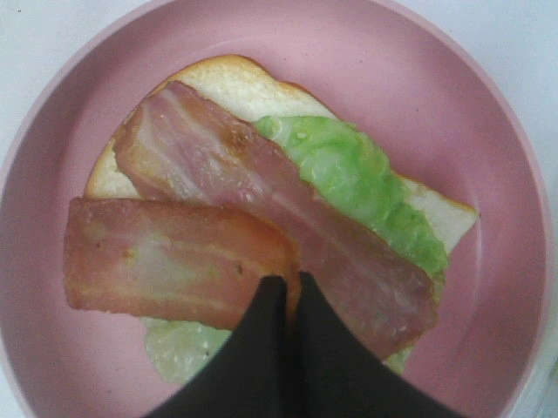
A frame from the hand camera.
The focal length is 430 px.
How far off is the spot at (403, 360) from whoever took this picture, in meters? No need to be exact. 0.17 m
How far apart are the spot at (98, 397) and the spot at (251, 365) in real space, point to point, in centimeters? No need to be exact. 13 cm
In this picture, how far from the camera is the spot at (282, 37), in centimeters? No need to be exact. 18 cm
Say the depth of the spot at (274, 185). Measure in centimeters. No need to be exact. 16 cm
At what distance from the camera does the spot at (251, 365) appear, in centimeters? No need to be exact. 8 cm
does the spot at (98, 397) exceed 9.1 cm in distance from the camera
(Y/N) Y
